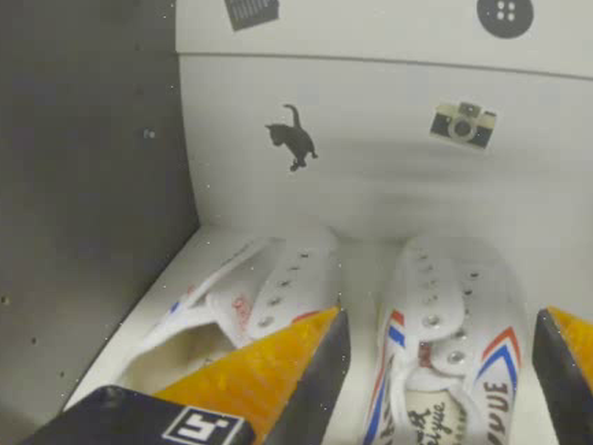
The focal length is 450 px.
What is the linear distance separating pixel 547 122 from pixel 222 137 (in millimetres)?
231

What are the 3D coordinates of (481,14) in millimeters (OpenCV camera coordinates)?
(108, -148, 232)

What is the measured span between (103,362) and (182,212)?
151mm

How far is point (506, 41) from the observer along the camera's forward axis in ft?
0.78

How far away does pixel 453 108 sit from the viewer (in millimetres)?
270

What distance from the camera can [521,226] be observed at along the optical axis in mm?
306

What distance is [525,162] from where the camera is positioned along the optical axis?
10.91 inches

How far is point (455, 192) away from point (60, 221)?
0.836 feet

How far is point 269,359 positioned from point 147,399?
43 mm

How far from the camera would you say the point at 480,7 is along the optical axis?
0.23 metres

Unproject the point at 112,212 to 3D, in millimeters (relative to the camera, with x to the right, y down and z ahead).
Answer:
(-113, -2, 258)

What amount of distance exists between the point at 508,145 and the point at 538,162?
2.7 cm

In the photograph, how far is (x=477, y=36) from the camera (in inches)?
9.45

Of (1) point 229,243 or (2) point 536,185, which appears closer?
(2) point 536,185

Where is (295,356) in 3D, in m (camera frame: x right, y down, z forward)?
(-0.003, 0.045, 0.129)

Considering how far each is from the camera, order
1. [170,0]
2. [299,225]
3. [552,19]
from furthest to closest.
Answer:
[299,225], [170,0], [552,19]

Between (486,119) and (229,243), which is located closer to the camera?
(486,119)

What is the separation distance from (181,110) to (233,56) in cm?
6.2

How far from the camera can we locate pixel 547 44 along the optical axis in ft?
0.75

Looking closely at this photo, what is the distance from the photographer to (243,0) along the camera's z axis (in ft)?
0.87

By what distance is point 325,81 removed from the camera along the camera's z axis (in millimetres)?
281

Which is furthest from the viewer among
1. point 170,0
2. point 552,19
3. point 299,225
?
point 299,225
